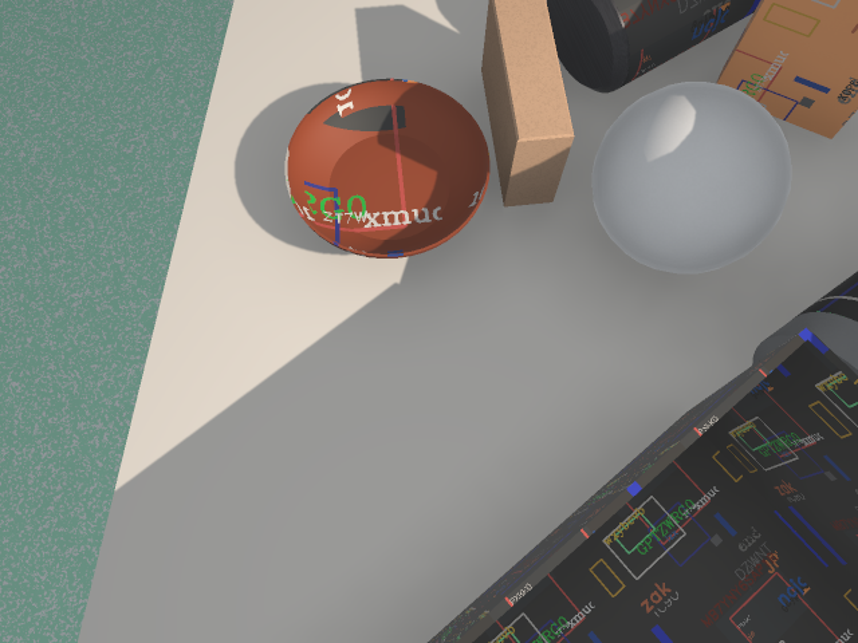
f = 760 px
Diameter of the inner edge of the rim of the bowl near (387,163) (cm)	8 centimeters
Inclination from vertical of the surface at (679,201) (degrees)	40 deg
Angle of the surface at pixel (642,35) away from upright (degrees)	35 deg
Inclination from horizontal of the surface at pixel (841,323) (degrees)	43 deg
